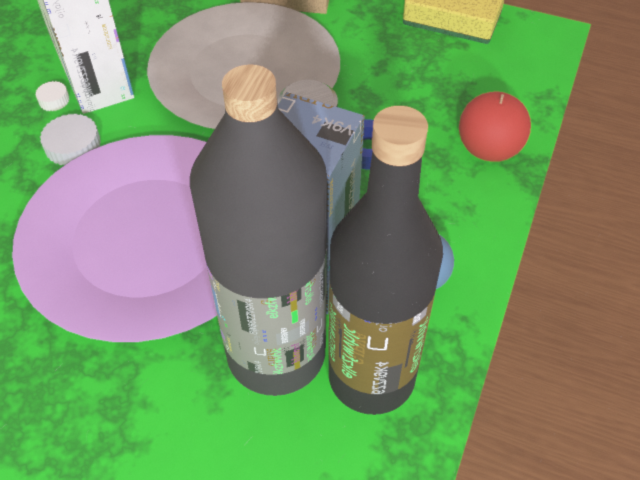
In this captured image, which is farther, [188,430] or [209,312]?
[209,312]

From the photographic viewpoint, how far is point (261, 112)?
0.427m

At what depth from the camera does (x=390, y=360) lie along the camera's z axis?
0.563 meters

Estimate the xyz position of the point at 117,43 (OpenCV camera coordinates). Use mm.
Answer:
(-213, -207, 805)

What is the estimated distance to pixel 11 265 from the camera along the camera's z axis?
0.731 metres

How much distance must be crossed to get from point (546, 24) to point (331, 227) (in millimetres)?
508

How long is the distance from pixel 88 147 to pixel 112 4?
0.263 m

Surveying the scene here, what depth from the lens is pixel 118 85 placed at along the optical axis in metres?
0.846

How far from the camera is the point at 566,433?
4.881 feet

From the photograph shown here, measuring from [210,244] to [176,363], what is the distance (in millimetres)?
207

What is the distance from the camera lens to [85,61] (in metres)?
0.804

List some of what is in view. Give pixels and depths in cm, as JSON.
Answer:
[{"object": "bottle", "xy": [264, 236], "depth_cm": 46.9}, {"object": "cap", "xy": [52, 96], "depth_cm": 85.1}]

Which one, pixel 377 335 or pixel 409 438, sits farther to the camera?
pixel 409 438

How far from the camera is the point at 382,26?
3.096 feet

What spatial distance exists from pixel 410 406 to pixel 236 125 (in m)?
0.318

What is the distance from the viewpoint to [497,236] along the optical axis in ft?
2.462

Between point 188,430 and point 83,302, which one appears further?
point 83,302

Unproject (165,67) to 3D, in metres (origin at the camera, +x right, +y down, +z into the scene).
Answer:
(-0.178, -0.199, 0.881)
